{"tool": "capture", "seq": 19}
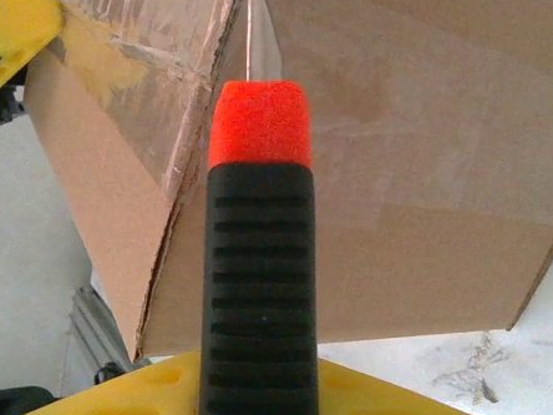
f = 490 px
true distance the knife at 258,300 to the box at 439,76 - 0.099 m
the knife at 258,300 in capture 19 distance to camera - 0.063 m
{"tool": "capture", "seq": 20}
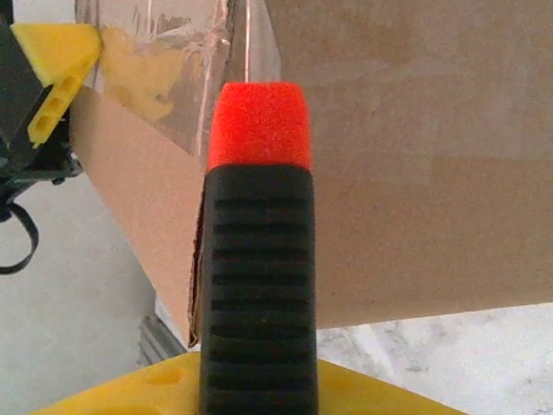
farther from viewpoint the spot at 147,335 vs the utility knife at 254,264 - The spot at 147,335
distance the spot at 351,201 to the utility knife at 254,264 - 0.058 m
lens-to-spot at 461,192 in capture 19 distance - 0.160 m
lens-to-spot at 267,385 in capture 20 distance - 0.059 m
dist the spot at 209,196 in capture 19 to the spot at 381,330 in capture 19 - 0.114 m
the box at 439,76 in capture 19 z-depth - 0.136 m
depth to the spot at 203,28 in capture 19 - 0.108 m
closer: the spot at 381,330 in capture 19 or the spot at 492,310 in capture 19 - The spot at 381,330 in capture 19
